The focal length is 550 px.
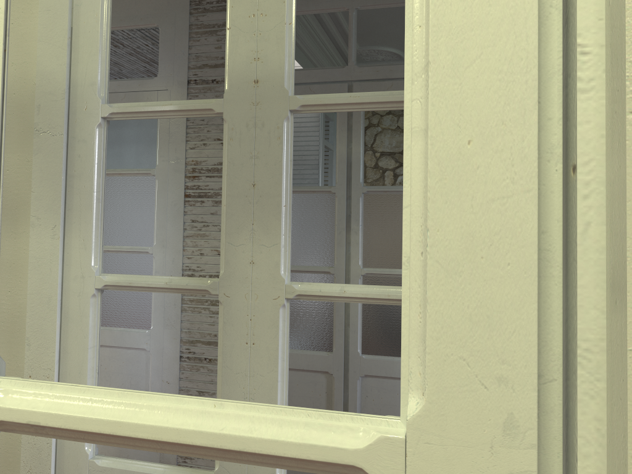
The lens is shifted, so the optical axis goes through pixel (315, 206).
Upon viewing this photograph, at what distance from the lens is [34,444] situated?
139 centimetres

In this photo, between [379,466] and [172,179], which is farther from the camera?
[172,179]

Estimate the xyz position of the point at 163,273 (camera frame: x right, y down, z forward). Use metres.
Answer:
(-0.84, 0.37, 3.01)

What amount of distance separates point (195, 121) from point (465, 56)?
2796mm

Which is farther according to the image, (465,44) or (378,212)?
(378,212)

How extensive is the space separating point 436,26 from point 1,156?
0.36 meters

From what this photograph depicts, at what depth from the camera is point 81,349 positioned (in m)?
1.38

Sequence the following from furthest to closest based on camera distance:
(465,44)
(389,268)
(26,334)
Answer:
(389,268)
(26,334)
(465,44)

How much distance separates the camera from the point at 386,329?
270 centimetres

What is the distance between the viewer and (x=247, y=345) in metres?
1.27

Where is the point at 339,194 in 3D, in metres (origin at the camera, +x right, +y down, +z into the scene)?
(0.12, -0.06, 2.78)

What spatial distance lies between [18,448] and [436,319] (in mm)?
1477

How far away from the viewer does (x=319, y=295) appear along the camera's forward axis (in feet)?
4.05

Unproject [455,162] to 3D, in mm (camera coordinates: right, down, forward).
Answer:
(87, -27, 341)

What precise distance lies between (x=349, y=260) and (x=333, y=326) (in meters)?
0.35

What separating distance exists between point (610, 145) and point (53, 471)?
5.02 feet

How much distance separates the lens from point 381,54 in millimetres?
2775

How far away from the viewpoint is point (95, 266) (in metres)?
1.39

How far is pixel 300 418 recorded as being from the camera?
1.21ft

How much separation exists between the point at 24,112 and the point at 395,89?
1.77 meters

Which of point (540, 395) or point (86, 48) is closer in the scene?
point (540, 395)

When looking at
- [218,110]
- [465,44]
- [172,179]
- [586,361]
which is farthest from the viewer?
[172,179]

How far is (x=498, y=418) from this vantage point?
0.33 metres
